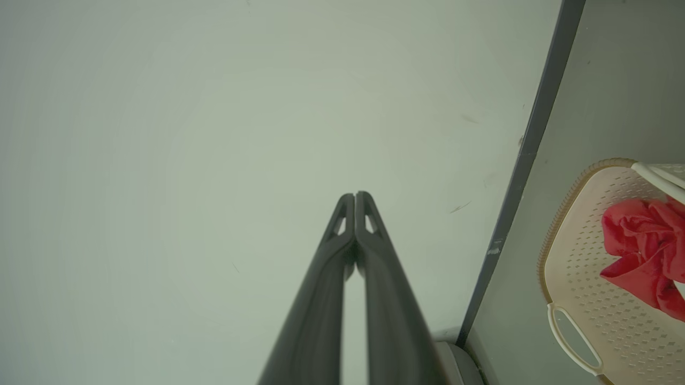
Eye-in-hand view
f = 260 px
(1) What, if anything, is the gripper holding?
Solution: The gripper is not holding anything.
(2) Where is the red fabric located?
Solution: The red fabric is inside the cream-coloured basket.
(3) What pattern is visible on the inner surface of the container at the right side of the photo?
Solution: The inner surface has a pattern of many small holes.
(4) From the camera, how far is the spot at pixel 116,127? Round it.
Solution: roughly 19 inches
